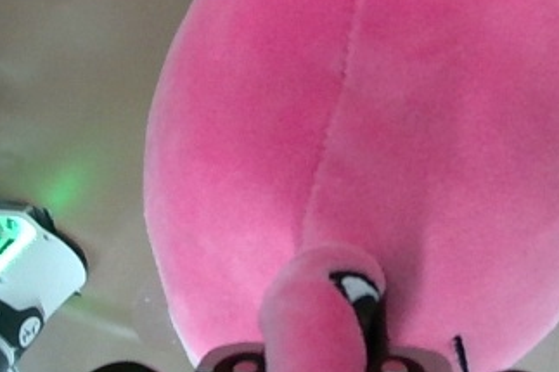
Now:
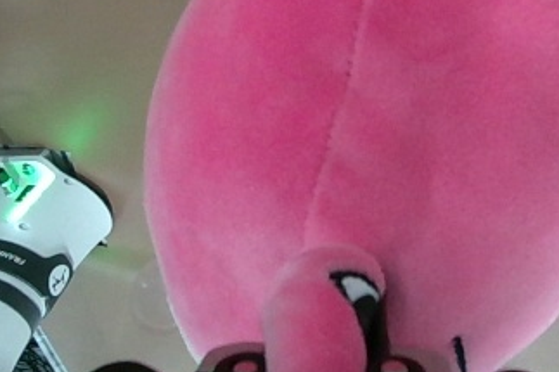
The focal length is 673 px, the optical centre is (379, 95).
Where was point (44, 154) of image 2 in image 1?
[27, 210]
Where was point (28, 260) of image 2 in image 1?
[2, 312]
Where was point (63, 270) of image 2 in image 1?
[34, 322]
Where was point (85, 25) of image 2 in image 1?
[72, 104]
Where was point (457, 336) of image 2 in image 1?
moved
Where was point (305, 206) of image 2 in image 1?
moved
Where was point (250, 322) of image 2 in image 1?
moved
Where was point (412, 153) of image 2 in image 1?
moved
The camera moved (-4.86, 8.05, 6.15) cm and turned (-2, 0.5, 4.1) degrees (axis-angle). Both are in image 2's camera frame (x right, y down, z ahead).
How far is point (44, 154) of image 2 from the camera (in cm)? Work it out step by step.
In image 1: (27, 210)
Lens distortion: small
Corrected for the turn = (27, 210) rotated by (2, -0.5, -4.1) degrees = (30, 211)
Parallax in y = 211 - 154 = 57 px
Pixels from centre = 211 - 95 = 116 px
Depth = (focal length · move down - pixels from centre · move ahead) / parallax = (673 · 8.05 - 116 · 6.15) / 57 = (5417.65 - 713.4) / 57 = 4704.25 / 57 = 82.5 cm
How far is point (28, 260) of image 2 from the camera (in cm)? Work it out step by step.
In image 1: (2, 312)
Lens distortion: small
Corrected for the turn = (2, 312) rotated by (2, -0.5, -4.1) degrees = (14, 314)
Parallax in y = 314 - 260 = 54 px
Pixels from centre = 314 - 95 = 219 px
Depth = (focal length · move down - pixels from centre · move ahead) / parallax = (673 · 8.05 - 219 · 6.15) / 54 = (5417.65 - 1346.85) / 54 = 4070.8 / 54 = 75.4 cm
